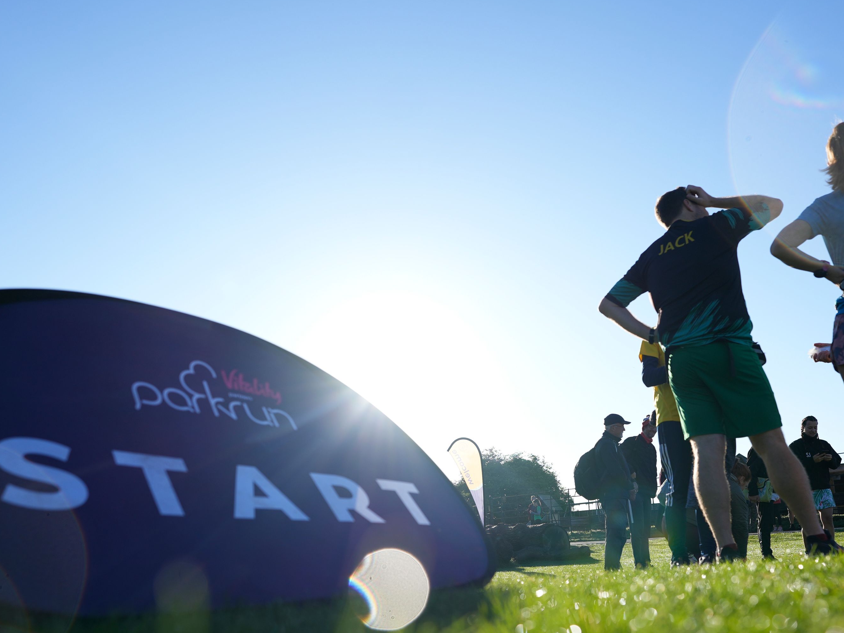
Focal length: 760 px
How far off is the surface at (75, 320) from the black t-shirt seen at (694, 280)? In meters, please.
About 2.50 meters apart.
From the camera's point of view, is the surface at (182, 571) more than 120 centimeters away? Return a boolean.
true
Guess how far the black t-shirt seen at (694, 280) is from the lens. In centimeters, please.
It's about 337 centimeters away.
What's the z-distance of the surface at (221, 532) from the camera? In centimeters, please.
Approximately 186 centimeters.
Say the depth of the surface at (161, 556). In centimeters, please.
About 175 centimeters.
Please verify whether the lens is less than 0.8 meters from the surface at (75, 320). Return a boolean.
false
